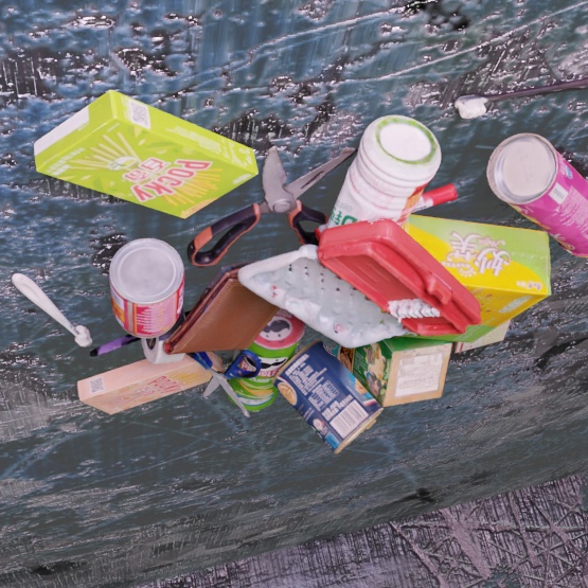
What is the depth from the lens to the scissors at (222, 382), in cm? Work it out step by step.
Opposite edges: (208, 352), (245, 417)
Physical size parallel to the image plane ≈ 8.5 cm
Apparent size = sqrt((245 - 208)^2 + (417 - 352)^2) = 75 px
Focal length ≈ 970 px
Depth = focal length * physical size / apparent size = 970 * 8.5 / 75 = 109.9 cm
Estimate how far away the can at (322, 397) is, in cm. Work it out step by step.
Opposite edges: (293, 357), (362, 433)
Physical size parallel to the image plane ≈ 11.6 cm
Apparent size = sqrt((362 - 293)^2 + (433 - 357)^2) = 103 px
Depth = focal length * physical size / apparent size = 970 * 11.6 / 103 = 109.2 cm
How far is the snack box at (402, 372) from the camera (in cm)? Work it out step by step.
Opposite edges: (339, 360), (452, 344)
Physical size parallel to the image plane ≈ 13.5 cm
Apparent size = sqrt((452 - 339)^2 + (360 - 344)^2) = 114 px
Depth = focal length * physical size / apparent size = 970 * 13.5 / 114 = 114.9 cm
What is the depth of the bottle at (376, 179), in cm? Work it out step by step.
Opposite edges: (325, 229), (433, 134)
Physical size parallel to the image plane ≈ 12.7 cm
Apparent size = sqrt((433 - 325)^2 + (229 - 134)^2) = 144 px
Depth = focal length * physical size / apparent size = 970 * 12.7 / 144 = 85.5 cm
